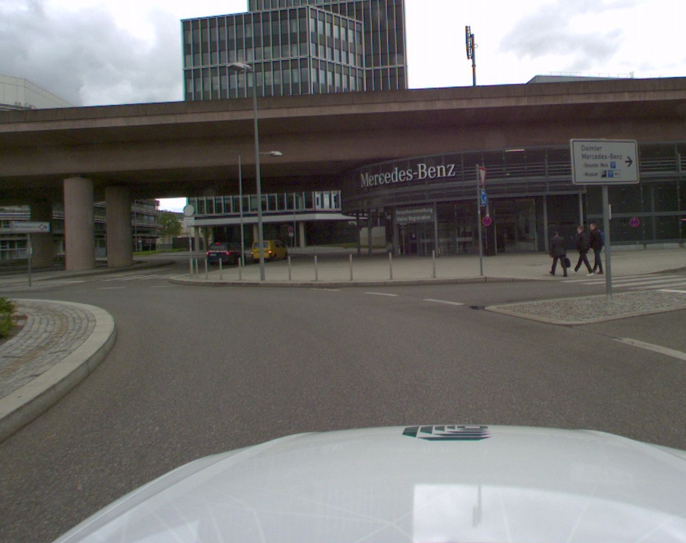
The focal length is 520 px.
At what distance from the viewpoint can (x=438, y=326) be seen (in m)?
8.86

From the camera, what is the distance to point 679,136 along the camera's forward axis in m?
35.2

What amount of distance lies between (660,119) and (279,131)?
29.2 meters

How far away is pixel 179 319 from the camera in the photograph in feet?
37.6

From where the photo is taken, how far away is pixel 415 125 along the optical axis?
1544 inches

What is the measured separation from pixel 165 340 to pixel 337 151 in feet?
110

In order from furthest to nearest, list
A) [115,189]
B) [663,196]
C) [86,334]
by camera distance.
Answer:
[115,189], [663,196], [86,334]

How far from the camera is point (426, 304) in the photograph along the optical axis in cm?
1193

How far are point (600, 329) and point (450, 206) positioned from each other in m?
34.0

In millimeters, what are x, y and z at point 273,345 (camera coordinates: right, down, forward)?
(-925, 1038, 8007)

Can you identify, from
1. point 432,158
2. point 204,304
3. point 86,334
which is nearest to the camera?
point 86,334

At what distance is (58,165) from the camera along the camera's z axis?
151 feet

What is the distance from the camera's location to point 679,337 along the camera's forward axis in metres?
6.58

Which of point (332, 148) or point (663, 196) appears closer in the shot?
point (663, 196)

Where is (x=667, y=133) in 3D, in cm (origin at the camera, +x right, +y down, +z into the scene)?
(2477, -1026, 3537)

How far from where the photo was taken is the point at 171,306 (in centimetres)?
1430

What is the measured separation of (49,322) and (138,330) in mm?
1846

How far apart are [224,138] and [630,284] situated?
3561cm

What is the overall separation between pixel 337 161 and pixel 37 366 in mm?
35934

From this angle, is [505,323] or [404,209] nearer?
[505,323]

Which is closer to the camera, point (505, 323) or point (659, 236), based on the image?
point (505, 323)

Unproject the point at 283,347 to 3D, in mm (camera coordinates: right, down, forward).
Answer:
(-765, 1045, 7891)

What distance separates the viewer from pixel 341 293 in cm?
1575
